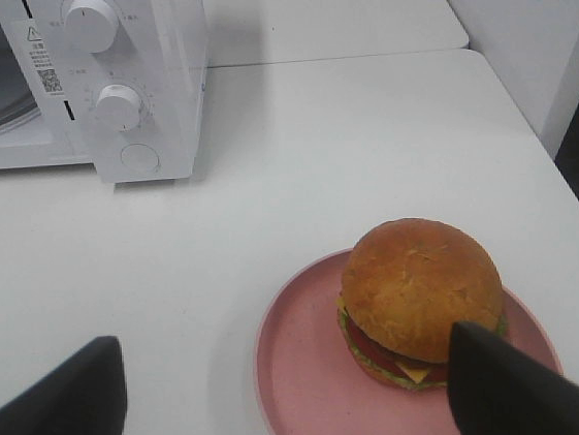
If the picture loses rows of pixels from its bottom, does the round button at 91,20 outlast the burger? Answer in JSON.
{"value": "yes"}
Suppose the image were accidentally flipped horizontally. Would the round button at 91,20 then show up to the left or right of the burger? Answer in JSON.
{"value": "right"}
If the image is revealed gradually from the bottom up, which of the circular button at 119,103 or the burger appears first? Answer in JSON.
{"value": "the burger"}
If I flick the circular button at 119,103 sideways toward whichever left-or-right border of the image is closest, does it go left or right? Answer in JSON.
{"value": "left"}
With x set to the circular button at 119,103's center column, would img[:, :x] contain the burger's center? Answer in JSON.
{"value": "no"}
